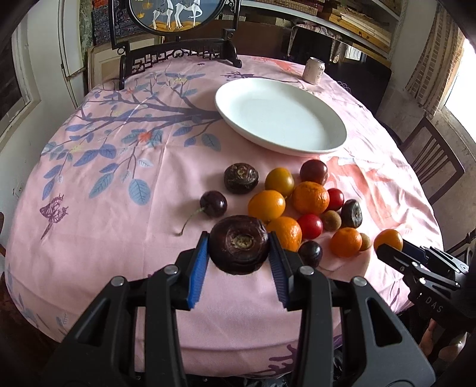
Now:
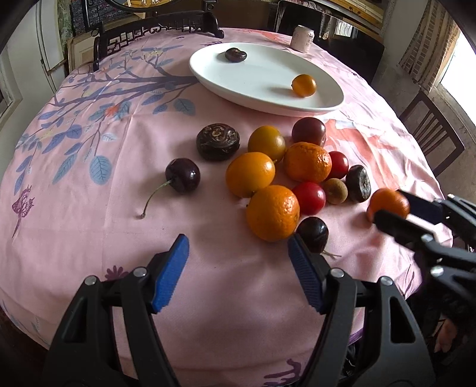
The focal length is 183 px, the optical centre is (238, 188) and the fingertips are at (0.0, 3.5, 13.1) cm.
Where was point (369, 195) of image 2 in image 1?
[360, 224]
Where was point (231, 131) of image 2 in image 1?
[252, 170]
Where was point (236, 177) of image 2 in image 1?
[256, 209]
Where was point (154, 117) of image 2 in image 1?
[185, 149]
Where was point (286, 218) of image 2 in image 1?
[292, 241]
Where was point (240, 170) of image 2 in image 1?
[259, 204]
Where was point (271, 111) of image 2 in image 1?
[284, 152]
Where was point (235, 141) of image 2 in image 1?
[255, 179]
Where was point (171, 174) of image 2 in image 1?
[204, 202]
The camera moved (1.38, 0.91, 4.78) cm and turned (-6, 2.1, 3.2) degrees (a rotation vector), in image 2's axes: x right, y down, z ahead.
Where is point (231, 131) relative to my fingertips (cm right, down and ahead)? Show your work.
Same point in image 1: (252, 170)
Lens distortion: too large to triangulate
Depth ≈ 16.8 cm
Right of the camera ≈ -0.6 cm
Down from the camera ≈ -5.4 cm
From the fingertips = (right, down, depth) − fingertips = (-0.6, -5.4, 16.8) − (0.0, 3.5, 13.1) = (-0.6, -8.9, 3.7) cm
If I closed now, would that point be between the fingertips? no
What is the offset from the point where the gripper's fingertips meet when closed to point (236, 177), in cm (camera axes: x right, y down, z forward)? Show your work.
Same point in image 1: (256, 209)
Lens distortion: small
Corrected for the turn = (256, 209) rotated by (6, -2.1, -3.2) degrees = (250, 189)
Parallax in x = 250 − 236 = 14 px
Pixels from centre = 250 − 238 = 12 px
Depth = (focal length × move right − pixels from centre × move ahead) ÷ parallax = (183 × 1.38 − 12 × 4.78) ÷ 14 = (252.54 − 57.36) ÷ 14 = 195.18 ÷ 14 = 13.9 cm
Right of the camera = (x − centre x) × depth ÷ focal length = (236 − 238) × 13.9 ÷ 183 = -0.2 cm
Down from the camera = (y − centre y) × depth ÷ focal length = (177 − 188) × 13.9 ÷ 183 = -0.8 cm
From the fingertips = (right, down, depth) − fingertips = (-0.2, -0.8, 13.9) − (0.0, 3.5, 13.1) = (-0.2, -4.3, 0.8) cm
If I closed now, would that point be between the fingertips? no
